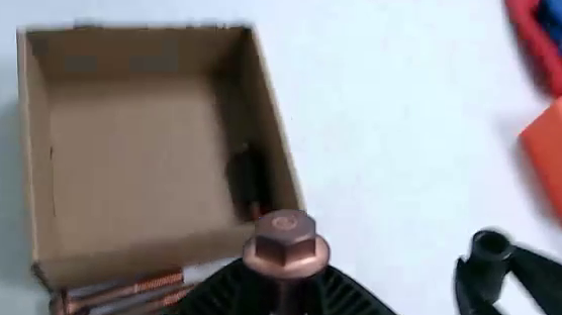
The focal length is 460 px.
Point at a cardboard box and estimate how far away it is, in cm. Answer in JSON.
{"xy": [137, 114], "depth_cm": 34.2}
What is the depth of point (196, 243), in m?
0.277
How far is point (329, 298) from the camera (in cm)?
10.6
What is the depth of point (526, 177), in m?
0.409
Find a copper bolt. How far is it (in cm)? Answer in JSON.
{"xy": [63, 306], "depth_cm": 26.2}
